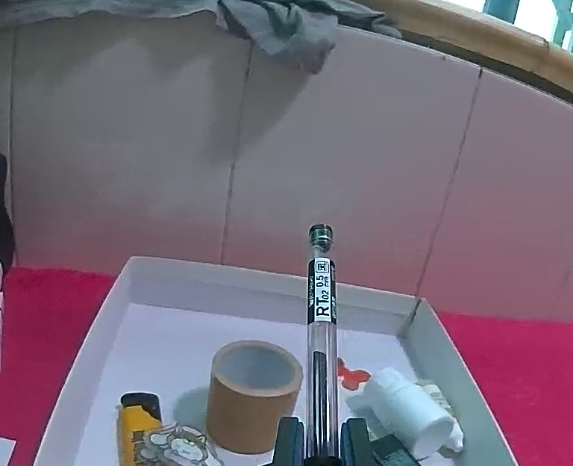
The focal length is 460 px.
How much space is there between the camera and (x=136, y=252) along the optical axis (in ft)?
1.295

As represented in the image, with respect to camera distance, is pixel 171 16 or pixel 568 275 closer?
pixel 171 16

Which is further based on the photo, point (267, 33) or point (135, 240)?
point (135, 240)

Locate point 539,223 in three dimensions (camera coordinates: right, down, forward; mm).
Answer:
(265, -20, 435)

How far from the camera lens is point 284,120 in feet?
1.213

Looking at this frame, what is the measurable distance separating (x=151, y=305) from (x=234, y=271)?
0.075m

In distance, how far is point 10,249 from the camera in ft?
1.059

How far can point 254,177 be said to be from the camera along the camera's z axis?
0.385 meters

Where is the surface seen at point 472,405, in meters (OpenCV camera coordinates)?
(0.125, 0.112, 0.274)

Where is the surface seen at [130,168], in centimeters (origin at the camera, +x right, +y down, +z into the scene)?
(-12.8, -5.7, 36.7)

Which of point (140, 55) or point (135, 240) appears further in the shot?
point (135, 240)

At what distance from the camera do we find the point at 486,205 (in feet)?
1.380

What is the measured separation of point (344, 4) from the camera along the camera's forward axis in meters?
0.349

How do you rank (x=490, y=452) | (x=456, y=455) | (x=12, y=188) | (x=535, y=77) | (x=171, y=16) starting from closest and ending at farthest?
1. (x=490, y=452)
2. (x=456, y=455)
3. (x=171, y=16)
4. (x=12, y=188)
5. (x=535, y=77)

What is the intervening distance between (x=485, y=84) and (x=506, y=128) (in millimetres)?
48

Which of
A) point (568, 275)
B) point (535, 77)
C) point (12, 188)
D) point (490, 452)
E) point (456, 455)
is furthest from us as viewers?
point (568, 275)

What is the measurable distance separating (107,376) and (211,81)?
0.761ft

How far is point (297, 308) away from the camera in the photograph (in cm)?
37.8

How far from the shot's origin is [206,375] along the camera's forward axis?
0.991ft

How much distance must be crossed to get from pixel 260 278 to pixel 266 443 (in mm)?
151

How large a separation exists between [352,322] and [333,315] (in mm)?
255

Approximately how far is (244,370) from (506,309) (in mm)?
351

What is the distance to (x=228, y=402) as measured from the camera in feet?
0.757
